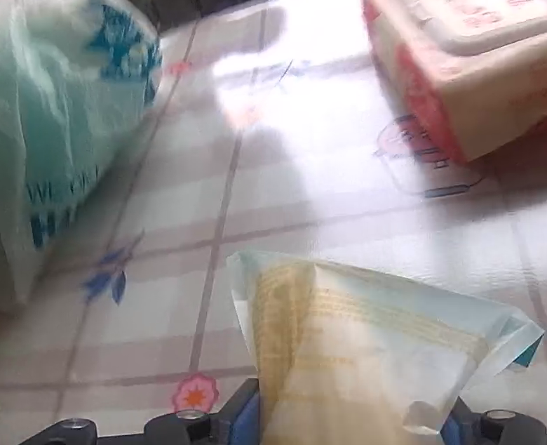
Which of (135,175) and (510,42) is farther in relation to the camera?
(135,175)

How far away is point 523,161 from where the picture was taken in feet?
0.877

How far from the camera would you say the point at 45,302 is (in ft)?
1.042

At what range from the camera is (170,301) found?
281 mm

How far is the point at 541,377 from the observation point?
18.3 cm

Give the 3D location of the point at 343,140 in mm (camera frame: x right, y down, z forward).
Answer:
(44, -53, 328)

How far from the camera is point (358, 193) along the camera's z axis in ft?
0.954

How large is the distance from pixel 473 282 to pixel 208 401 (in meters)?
0.134

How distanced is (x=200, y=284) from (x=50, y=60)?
0.173 metres

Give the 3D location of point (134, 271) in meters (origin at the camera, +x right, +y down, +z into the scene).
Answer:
(-0.084, 0.028, 0.307)

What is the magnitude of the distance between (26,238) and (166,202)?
0.314 ft

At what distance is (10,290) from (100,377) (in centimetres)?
9.8

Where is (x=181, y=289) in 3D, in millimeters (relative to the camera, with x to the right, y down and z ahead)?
(-51, 36, 285)

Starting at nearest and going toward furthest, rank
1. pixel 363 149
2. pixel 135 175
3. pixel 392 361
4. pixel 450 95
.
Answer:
1. pixel 392 361
2. pixel 450 95
3. pixel 363 149
4. pixel 135 175

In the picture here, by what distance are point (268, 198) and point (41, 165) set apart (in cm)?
14.2

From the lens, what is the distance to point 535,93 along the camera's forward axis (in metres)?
0.254

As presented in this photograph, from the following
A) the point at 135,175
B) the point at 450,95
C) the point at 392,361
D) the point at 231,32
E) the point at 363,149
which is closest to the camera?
the point at 392,361

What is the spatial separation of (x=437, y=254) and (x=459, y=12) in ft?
0.549

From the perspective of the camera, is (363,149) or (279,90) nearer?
(363,149)

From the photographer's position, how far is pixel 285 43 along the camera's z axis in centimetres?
44.8

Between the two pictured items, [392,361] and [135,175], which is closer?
[392,361]

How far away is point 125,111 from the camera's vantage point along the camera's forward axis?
0.347m

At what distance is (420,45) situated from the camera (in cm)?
29.2
